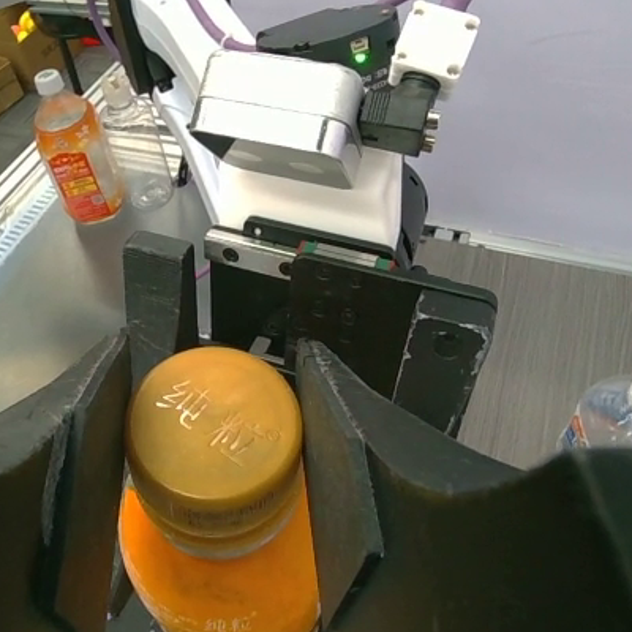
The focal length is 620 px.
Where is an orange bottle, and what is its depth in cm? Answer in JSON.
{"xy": [73, 147], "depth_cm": 74.5}
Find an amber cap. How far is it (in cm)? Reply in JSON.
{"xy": [214, 416], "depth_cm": 12.4}
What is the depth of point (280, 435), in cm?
12.1
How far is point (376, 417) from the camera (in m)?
0.094
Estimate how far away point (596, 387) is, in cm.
41.3
